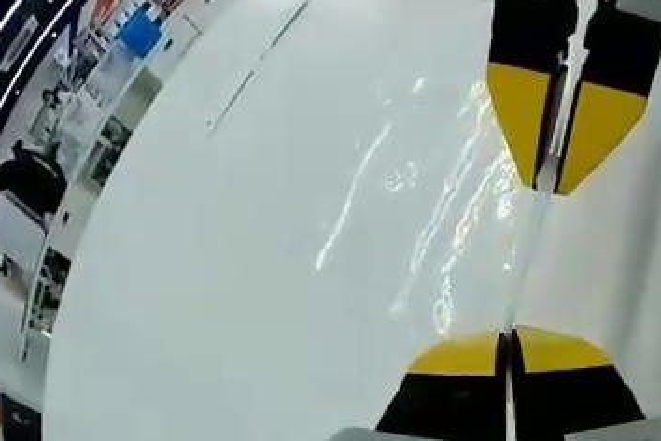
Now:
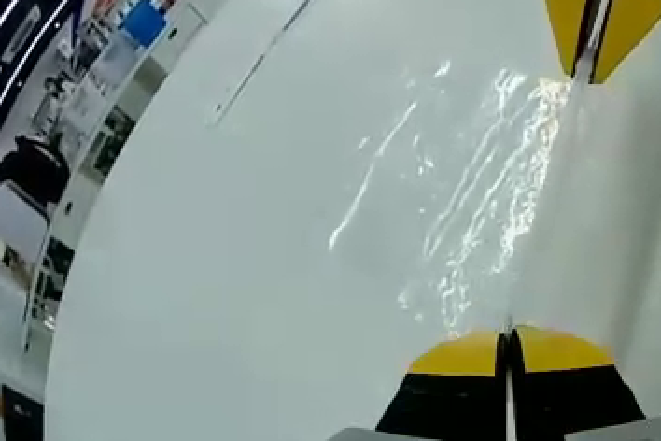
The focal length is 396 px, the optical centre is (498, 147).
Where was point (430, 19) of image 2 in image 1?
[416, 33]
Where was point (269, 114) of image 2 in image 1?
[261, 127]
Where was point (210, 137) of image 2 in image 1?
[203, 149]
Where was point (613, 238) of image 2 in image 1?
[589, 248]
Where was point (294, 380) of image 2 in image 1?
[283, 387]
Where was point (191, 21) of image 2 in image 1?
[186, 32]
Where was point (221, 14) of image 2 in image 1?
[215, 26]
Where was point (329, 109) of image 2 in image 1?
[318, 122]
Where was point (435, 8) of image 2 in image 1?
[422, 21]
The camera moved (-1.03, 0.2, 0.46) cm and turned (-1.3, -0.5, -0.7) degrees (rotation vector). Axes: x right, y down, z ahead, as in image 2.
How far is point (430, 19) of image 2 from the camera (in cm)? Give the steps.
In image 1: (416, 33)
Lens distortion: small
Corrected for the turn = (416, 33) rotated by (1.3, 0.5, 0.7) degrees = (421, 22)
Shift in x = 421 - 430 = -9 px, too small to triangulate
Estimated depth ~ 37.1 cm
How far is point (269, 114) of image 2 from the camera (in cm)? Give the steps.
In image 1: (261, 127)
Lens distortion: too large to triangulate
Estimated depth ~ 38.7 cm
